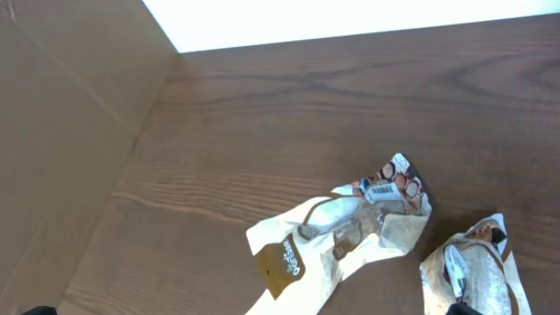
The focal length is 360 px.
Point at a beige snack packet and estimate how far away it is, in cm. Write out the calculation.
Pixel: (353, 228)
Edges: (267, 281), (428, 200)
Apparent span = √((428 - 267)² + (281 - 200)²) = 180 px
Real span ≈ 20.4 cm
Depth = focal length × real span / apparent span = 360 × 20.4 / 180 = 40.8 cm
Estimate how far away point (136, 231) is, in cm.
60.5
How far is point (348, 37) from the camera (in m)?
0.600
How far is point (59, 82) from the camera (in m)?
0.573
